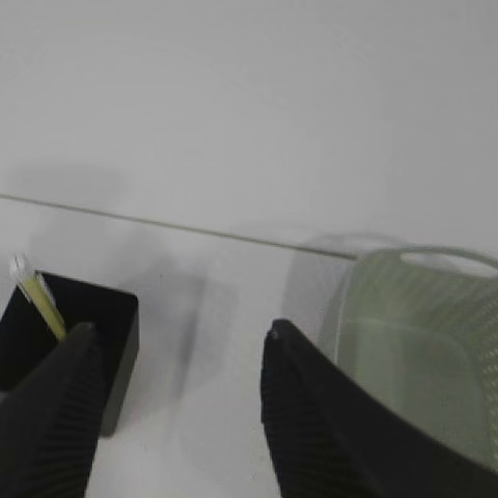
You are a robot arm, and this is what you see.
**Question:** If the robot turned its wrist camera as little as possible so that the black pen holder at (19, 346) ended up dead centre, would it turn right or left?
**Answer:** left

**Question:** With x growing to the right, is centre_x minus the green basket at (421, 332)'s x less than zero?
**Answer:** yes

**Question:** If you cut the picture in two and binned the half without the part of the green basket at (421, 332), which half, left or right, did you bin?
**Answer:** left

